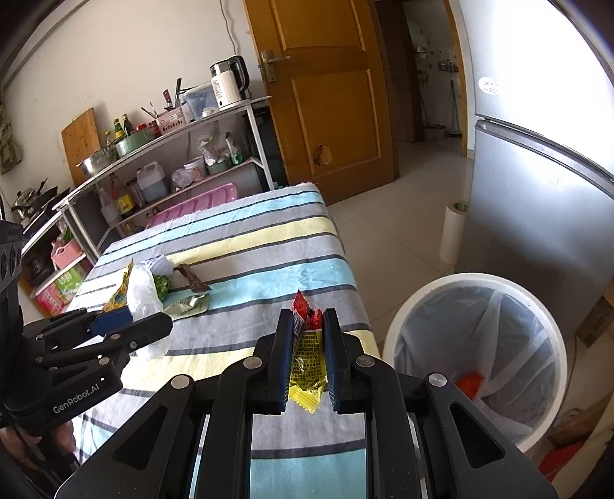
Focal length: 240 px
How far does the camera sit from the white lined bin located at (415, 307)? Reply in plain English.
Answer:
Somewhere near 252 mm.
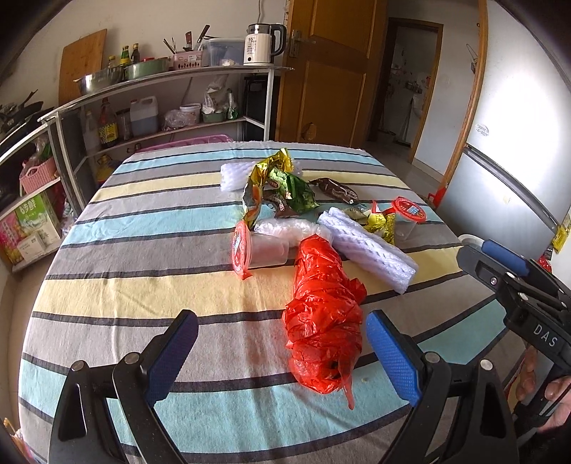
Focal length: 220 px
How far does the camera sit from the red lid located at (239, 251)? Reply in plain English.
Answer:
Somewhere near 171 mm.
